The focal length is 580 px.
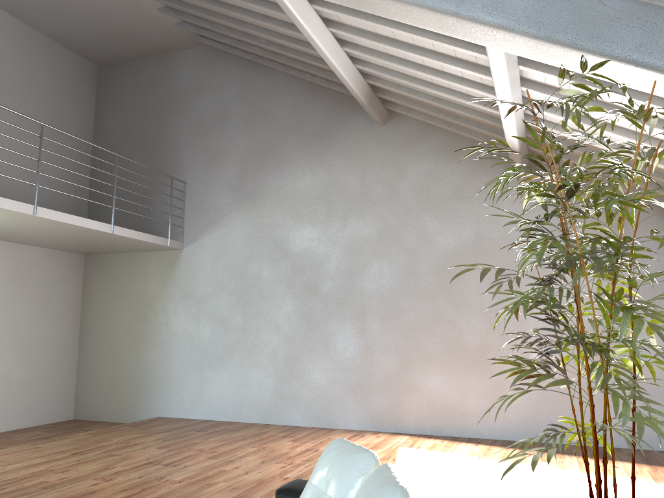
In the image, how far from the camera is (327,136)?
27.0 feet

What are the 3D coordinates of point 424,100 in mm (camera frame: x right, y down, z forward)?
(1062, -1710, 6606)

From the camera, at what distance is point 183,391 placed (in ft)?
27.8

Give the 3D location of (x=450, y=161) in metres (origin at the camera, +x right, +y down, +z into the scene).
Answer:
(1.55, -1.15, 7.55)

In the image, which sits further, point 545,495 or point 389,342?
point 389,342

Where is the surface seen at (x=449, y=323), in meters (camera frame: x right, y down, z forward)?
(1.48, 0.94, 7.26)

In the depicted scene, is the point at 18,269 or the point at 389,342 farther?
the point at 18,269

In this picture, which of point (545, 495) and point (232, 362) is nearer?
point (545, 495)

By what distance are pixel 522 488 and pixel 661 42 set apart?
3.57 meters

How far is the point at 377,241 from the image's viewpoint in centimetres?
774

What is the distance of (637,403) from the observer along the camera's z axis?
642cm

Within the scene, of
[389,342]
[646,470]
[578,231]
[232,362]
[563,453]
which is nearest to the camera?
[646,470]

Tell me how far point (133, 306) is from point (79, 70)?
13.3ft

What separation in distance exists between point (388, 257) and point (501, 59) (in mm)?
3857

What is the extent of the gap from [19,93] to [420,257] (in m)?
6.28

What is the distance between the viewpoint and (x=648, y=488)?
4.73 metres

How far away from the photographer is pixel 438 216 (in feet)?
24.6

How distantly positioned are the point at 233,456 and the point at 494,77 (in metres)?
4.36

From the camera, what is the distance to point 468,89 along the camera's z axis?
5622 mm

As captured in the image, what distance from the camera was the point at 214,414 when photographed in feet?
27.0

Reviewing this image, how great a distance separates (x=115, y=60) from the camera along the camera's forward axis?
9725mm

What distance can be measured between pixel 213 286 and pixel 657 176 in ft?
19.3

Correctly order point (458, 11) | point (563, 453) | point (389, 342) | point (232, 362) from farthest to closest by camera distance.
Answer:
point (232, 362)
point (389, 342)
point (563, 453)
point (458, 11)
